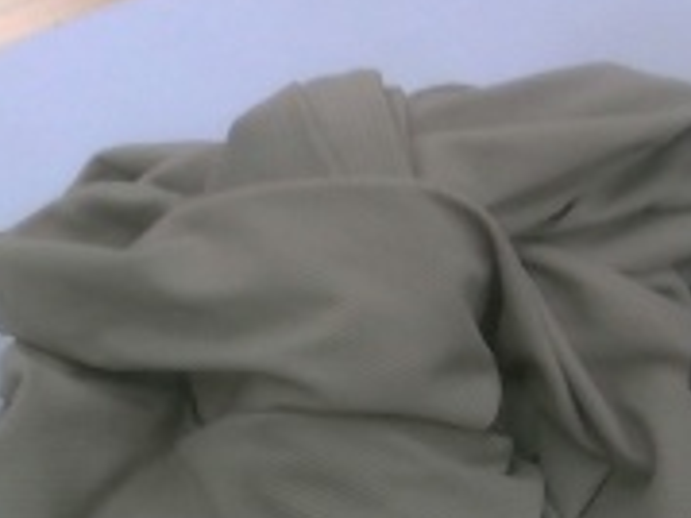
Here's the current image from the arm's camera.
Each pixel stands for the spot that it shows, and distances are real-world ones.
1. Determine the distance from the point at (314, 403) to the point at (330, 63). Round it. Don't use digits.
twenty centimetres
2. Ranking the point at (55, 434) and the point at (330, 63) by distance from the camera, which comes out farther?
the point at (330, 63)
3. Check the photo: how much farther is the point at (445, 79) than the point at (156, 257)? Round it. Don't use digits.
sixteen centimetres
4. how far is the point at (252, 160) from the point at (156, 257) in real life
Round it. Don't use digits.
three centimetres
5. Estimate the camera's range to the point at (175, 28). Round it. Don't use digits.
thirty-two centimetres
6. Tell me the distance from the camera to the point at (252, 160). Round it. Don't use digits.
sixteen centimetres
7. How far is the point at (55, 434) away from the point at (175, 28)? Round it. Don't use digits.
twenty centimetres
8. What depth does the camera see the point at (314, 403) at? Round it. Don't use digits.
fifteen centimetres
